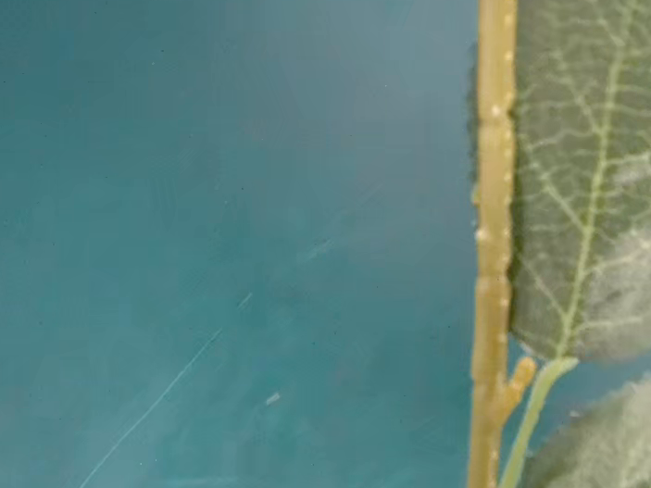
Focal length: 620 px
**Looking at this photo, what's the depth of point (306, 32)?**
14.0 in

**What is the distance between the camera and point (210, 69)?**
13.3 in

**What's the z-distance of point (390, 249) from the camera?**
13.0 in

